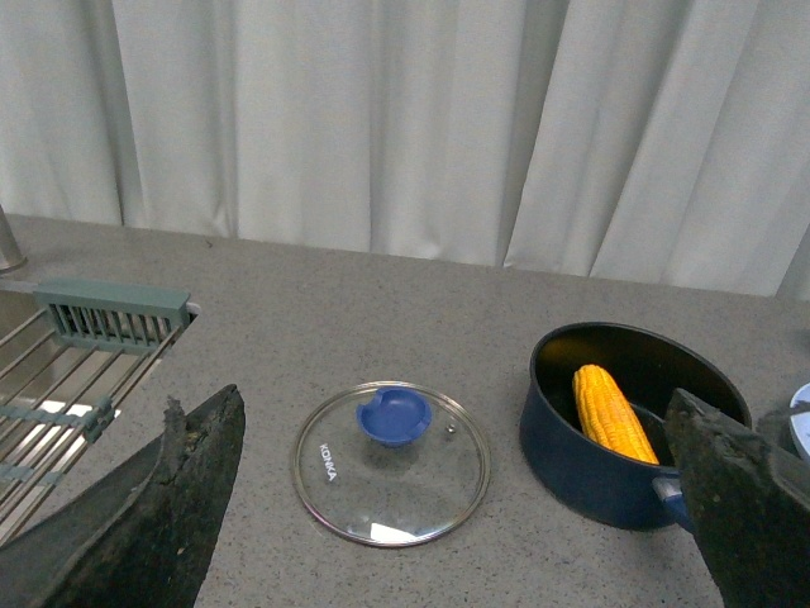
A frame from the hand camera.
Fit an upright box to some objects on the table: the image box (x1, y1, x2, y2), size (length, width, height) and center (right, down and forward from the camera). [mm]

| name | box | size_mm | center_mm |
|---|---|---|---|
| glass pot lid | [292, 381, 490, 547] | [166, 165, 54] | [-10, 110, 425] |

